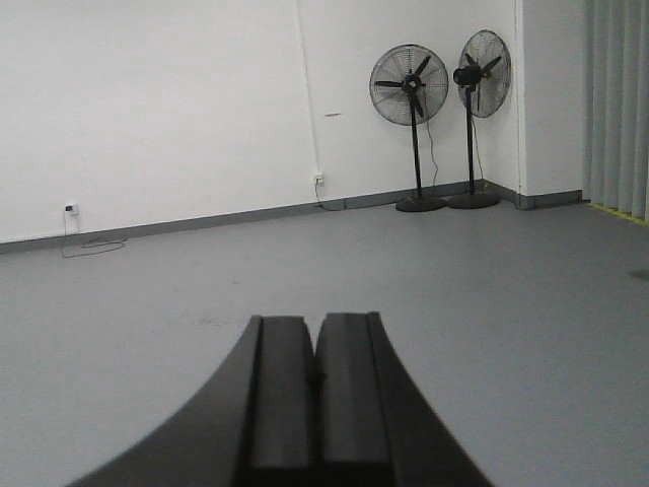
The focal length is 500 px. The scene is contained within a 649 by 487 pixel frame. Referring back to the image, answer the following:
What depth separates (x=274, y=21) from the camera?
3.722m

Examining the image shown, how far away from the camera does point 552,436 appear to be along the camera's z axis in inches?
53.57

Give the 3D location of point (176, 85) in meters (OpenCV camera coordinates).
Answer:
(-1.055, -1.006, 3.807)

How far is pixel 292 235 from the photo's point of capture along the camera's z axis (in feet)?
11.661

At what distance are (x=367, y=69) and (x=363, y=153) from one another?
638 millimetres

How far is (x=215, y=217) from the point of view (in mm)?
4074

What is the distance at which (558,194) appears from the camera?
3.412m

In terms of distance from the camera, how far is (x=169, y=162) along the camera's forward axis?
155.69 inches

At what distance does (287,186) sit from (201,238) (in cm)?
80.5

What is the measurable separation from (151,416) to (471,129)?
9.654 ft

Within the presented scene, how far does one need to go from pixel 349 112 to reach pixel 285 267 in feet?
5.116

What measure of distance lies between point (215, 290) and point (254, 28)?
205.8cm

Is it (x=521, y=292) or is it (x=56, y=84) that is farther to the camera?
(x=56, y=84)

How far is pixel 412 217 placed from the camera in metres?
3.618

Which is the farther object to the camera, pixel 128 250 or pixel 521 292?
pixel 128 250

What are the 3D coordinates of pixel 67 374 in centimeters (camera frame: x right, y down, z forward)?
(-99.1, 61.8, 200.9)

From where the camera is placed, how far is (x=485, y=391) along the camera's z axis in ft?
5.213

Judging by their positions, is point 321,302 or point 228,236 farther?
point 228,236

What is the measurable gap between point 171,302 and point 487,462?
1790 mm

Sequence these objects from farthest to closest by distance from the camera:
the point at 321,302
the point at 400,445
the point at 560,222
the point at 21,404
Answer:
the point at 560,222, the point at 321,302, the point at 21,404, the point at 400,445

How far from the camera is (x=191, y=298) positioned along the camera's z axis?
8.658 feet

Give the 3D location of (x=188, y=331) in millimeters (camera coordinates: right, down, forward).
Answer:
(-579, 503, 2264)

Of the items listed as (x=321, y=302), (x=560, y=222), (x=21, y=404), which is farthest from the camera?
(x=560, y=222)
